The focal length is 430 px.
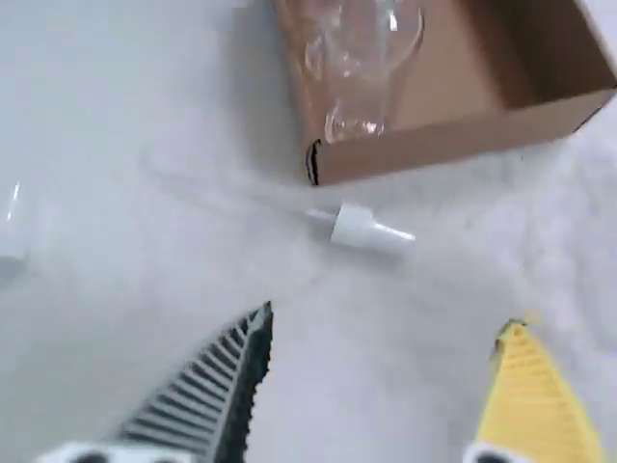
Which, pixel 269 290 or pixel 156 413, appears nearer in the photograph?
pixel 156 413

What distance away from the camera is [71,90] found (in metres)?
0.268

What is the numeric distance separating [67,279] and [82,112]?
0.102 meters

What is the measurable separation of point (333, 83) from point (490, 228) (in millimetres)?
122

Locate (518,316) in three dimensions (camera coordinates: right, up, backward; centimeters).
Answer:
(10.3, -4.2, -21.7)

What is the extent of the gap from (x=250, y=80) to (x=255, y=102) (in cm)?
1.6

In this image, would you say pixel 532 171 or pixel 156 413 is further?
pixel 532 171

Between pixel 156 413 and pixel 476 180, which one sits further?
pixel 476 180

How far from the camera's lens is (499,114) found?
0.687 ft

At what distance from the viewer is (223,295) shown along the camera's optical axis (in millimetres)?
228

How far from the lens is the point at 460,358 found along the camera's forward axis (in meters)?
0.213

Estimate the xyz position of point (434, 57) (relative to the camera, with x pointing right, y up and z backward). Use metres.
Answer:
(0.074, 0.104, -0.260)

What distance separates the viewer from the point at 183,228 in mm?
240

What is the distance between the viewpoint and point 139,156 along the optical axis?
0.831ft

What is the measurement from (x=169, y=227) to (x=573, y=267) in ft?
0.699

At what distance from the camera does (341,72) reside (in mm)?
260

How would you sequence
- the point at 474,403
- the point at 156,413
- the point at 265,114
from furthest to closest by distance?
the point at 265,114
the point at 474,403
the point at 156,413

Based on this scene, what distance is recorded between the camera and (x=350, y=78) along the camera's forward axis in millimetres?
258

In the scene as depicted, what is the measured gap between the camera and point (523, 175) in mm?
238

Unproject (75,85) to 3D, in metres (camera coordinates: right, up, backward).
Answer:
(-0.144, 0.091, -0.269)

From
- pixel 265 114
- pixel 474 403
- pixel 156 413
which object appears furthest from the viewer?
pixel 265 114

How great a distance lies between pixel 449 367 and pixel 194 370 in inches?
6.06

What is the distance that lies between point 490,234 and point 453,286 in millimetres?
35
